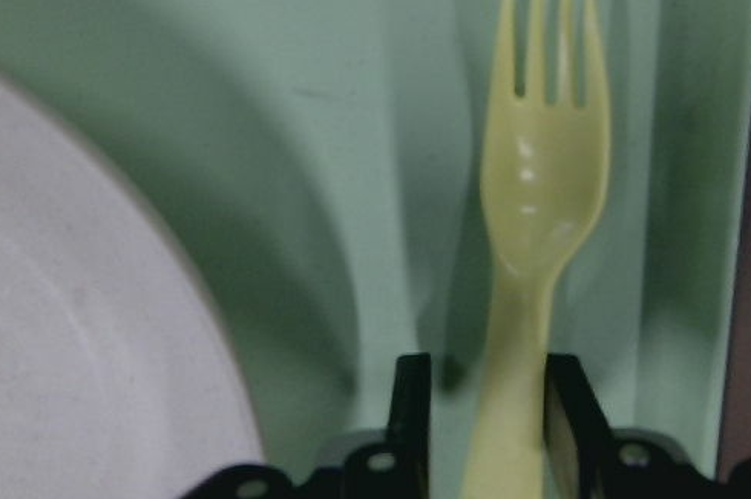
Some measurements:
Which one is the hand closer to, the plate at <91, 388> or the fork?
The fork
